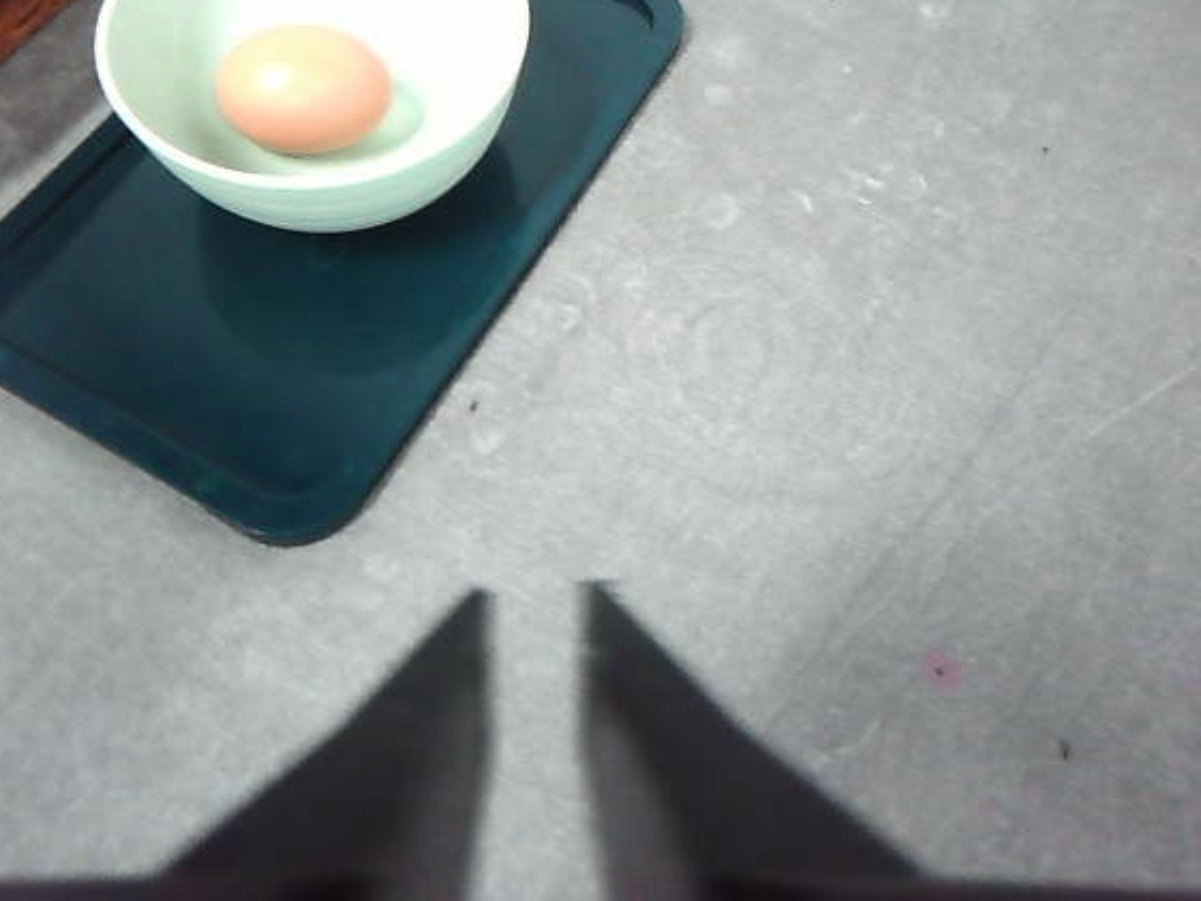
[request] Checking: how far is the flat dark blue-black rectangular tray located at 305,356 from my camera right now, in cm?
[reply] 31.6 centimetres
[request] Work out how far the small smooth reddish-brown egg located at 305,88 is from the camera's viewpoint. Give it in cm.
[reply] 31.7 centimetres
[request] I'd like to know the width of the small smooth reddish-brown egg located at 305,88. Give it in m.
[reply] 0.058 metres
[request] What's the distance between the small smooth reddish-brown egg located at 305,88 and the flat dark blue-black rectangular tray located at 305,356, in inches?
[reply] 3.4 inches
